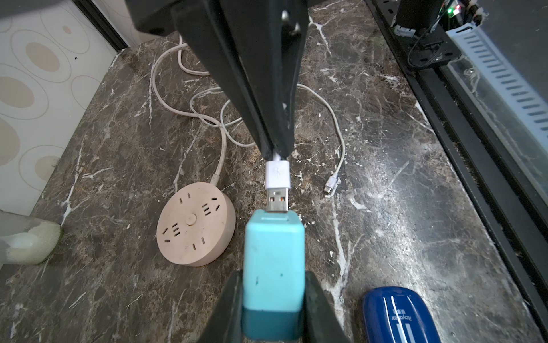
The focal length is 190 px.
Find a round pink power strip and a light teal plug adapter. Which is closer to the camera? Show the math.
Round pink power strip: pixel (197, 222), depth: about 24.8 cm
Light teal plug adapter: pixel (274, 229), depth: about 8.0 cm
Comparison: 8.0 < 24.8
Closer to the camera: light teal plug adapter
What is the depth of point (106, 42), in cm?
60.9
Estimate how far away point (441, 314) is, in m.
0.18
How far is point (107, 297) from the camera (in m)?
0.26
